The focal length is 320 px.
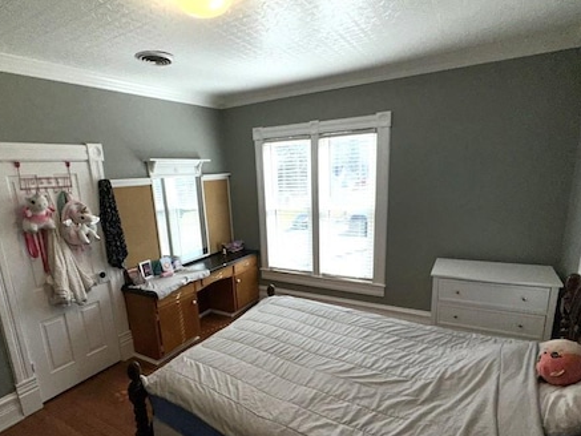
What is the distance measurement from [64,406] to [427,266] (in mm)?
3489

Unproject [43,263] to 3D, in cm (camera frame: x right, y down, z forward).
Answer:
(-197, 37, 238)

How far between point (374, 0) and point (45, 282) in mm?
2968

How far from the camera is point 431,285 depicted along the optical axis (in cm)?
330

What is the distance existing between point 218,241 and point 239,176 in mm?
890

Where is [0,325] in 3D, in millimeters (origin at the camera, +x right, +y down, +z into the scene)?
(-2127, 787, 2115)

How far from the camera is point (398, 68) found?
10.6ft

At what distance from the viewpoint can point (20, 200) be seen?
2281mm

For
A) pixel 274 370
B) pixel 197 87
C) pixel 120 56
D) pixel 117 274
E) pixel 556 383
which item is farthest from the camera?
pixel 197 87

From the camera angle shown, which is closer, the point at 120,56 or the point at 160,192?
the point at 120,56

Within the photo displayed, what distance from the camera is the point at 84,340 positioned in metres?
2.62

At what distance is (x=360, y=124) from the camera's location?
344 centimetres

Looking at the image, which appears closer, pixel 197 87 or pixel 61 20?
pixel 61 20

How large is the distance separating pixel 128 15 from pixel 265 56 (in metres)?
1.09

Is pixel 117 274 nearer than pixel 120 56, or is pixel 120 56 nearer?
pixel 120 56

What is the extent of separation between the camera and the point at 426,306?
3.36 meters

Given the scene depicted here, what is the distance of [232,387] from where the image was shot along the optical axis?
153 cm

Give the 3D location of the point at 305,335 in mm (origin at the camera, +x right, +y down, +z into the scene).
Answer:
(86, 796, 2076)

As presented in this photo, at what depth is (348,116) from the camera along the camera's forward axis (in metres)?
3.50

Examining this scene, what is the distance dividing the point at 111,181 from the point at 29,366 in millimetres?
1655

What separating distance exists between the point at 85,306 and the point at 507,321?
140 inches

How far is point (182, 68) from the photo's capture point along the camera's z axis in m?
2.86

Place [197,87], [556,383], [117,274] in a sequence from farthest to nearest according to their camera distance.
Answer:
1. [197,87]
2. [117,274]
3. [556,383]
